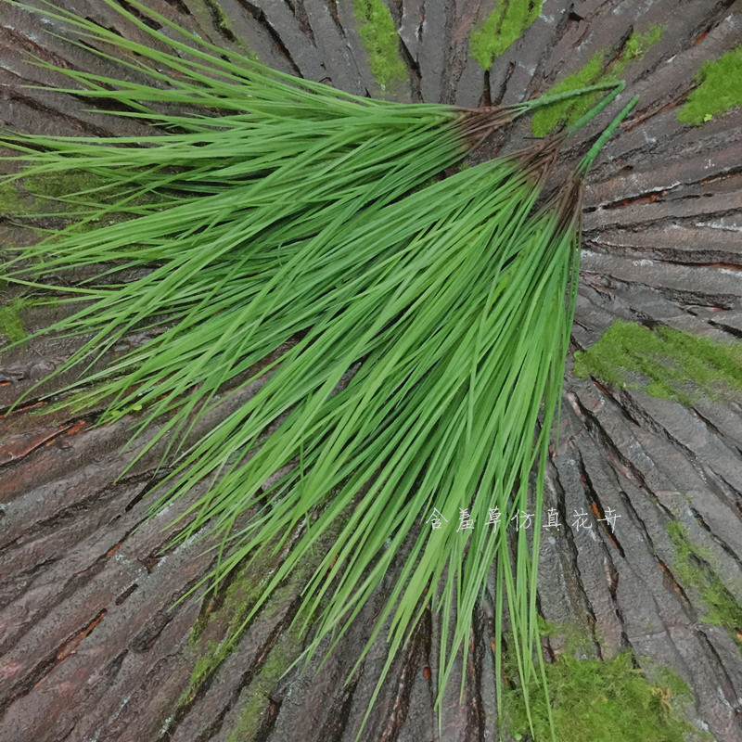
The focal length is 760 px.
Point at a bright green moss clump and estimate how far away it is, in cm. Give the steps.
Pixel: (591, 78)
Edge pixels: (532, 131), (660, 26)
Span in the image = sqrt((660 - 532)**2 + (131 - 26)**2) = 166 px
Physical span ~ 11.0 cm
Distance = focal length * physical span / span in the image = 760 * 11.0 / 166 = 50.4 cm
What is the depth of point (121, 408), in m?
0.48
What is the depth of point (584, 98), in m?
0.51
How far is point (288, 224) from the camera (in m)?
0.49
